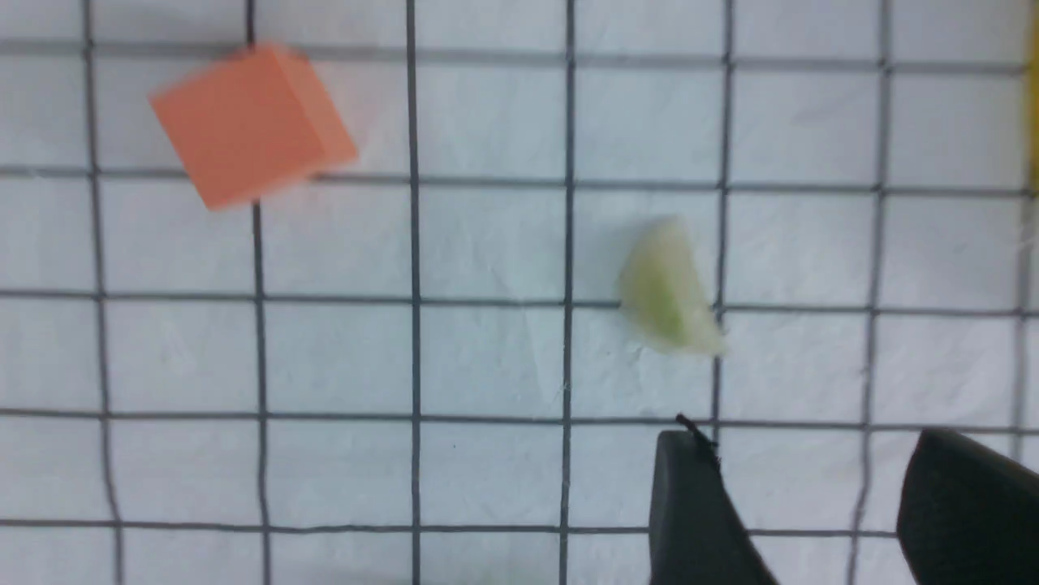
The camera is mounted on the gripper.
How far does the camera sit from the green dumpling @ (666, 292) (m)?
0.233 meters.

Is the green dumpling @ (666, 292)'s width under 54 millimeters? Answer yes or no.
Yes.

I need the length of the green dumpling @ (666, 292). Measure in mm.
41 millimeters.

